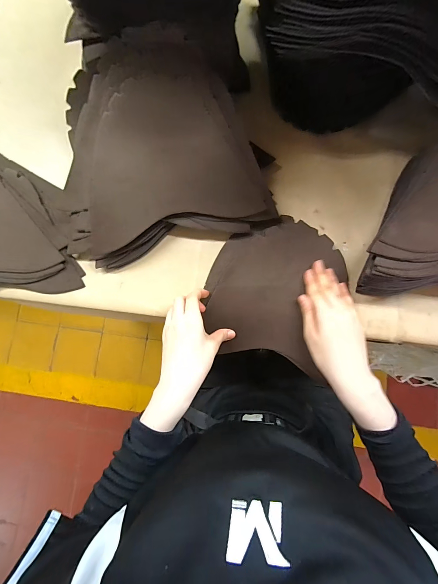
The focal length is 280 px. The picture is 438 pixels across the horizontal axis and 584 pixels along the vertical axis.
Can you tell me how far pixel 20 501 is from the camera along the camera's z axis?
1084 mm

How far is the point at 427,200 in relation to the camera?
1.093 feet

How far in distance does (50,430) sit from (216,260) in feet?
4.047

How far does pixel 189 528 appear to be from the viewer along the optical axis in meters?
0.209

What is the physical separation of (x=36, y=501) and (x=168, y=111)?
143.1 cm

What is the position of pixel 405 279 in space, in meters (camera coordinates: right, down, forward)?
(0.236, -0.016, 0.348)

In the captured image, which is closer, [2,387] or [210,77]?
[210,77]

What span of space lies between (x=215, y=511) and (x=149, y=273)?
0.320 metres

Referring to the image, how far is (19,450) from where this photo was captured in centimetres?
115.3

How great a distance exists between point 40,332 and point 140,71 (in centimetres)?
123.1

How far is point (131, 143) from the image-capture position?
391 millimetres

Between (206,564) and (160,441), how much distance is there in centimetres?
16.2

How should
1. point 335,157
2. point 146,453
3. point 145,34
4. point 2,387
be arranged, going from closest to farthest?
point 146,453, point 145,34, point 335,157, point 2,387

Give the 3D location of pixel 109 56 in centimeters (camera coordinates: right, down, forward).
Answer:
(-15.2, -32.7, 38.3)

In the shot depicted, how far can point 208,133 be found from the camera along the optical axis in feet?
1.261

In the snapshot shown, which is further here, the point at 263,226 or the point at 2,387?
the point at 2,387

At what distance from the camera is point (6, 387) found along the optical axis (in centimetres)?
118.5

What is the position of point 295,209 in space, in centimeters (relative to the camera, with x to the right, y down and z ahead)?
(11.9, -12.9, 43.1)

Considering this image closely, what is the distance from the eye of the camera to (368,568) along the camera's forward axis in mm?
189

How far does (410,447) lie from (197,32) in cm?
58.5

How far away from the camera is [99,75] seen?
0.397 metres

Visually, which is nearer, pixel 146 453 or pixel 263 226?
pixel 146 453

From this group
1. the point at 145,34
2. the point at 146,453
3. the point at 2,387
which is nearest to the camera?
the point at 146,453
